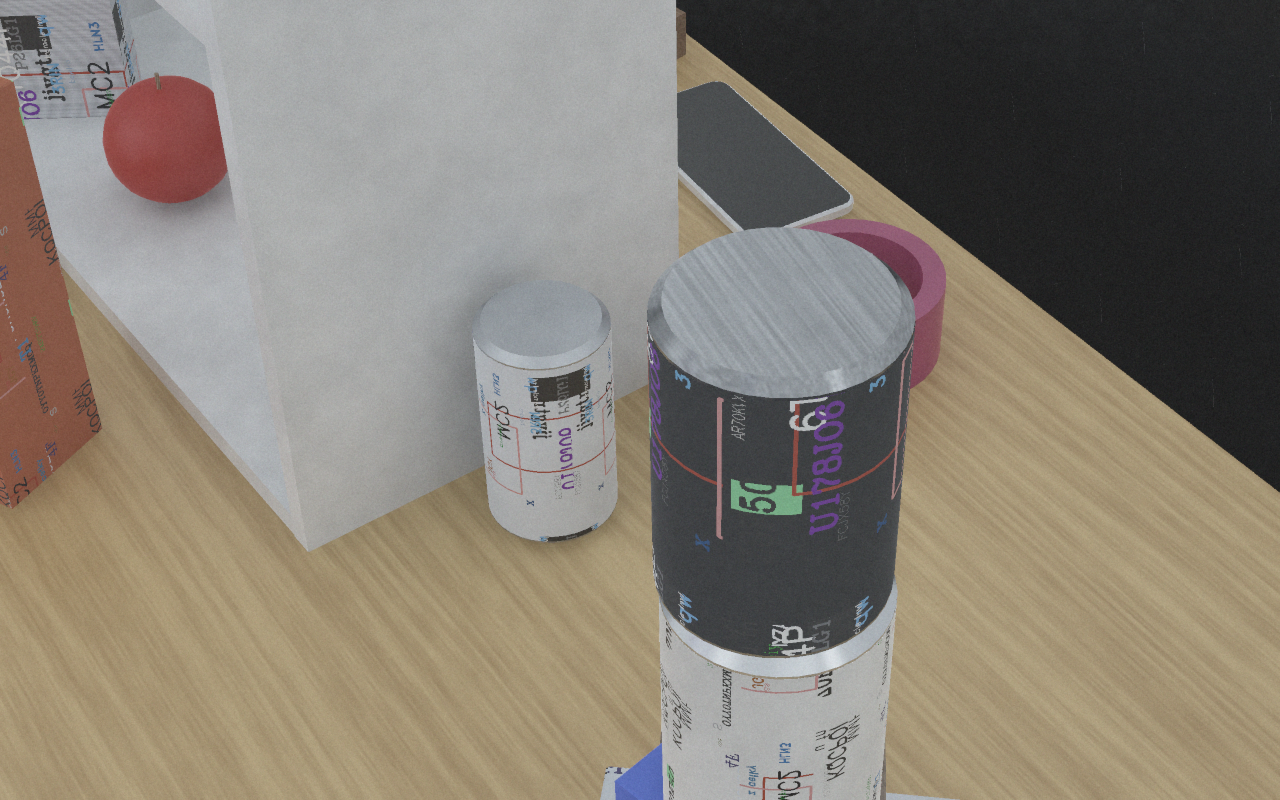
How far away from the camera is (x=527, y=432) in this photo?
100.3cm

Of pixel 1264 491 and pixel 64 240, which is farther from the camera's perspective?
pixel 64 240

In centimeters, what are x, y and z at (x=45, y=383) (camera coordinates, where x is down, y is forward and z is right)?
(-0.8, 107.3, -30.3)

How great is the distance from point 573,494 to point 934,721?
20.7 centimetres

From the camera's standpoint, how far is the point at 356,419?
1025 mm

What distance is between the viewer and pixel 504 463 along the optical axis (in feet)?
3.361

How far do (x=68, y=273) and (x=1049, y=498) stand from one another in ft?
1.899

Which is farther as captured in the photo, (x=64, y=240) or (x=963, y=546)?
(x=64, y=240)

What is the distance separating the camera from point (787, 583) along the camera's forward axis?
0.600 meters

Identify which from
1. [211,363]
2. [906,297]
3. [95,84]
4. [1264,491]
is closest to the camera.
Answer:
[906,297]

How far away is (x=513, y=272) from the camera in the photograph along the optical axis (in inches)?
40.80

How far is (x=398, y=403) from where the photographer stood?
1.037m

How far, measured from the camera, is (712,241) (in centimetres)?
59.9

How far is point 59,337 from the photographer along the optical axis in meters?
1.072

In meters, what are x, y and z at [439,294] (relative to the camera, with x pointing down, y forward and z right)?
(-0.051, 1.014, -0.097)

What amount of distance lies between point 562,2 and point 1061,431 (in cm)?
35.8

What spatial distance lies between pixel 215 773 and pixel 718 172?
0.511 metres
